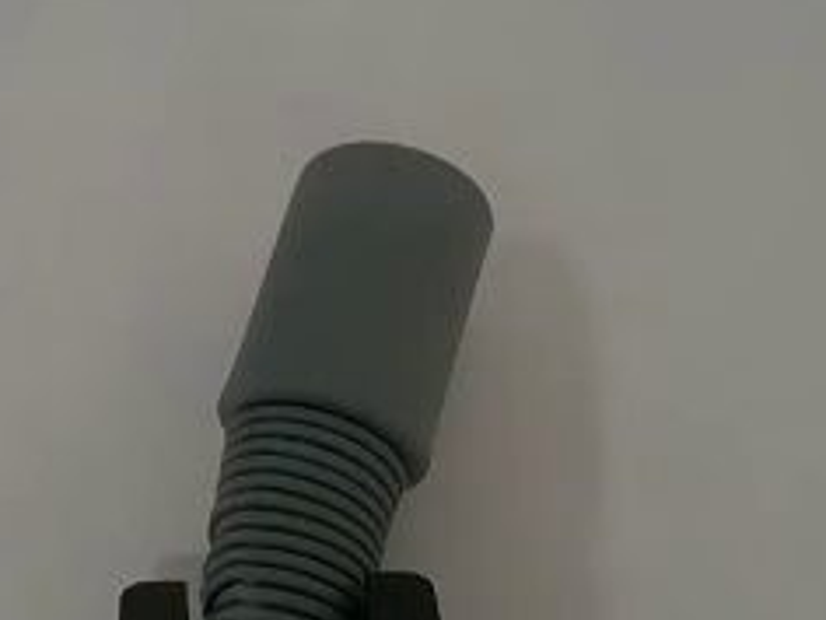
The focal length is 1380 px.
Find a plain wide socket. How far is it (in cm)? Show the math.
Pixel: (362, 285)
Endpoints: (266, 269), (462, 333)
Span in pixels = sqrt((462 - 266)**2 + (333 - 269)**2) = 206 px
Actual span ~ 2.8 cm
Depth = focal length * actual span / span in pixels = 1380 * 2.8 / 206 = 18.8 cm
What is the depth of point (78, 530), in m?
0.182
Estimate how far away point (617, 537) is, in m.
0.177
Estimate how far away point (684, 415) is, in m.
0.183
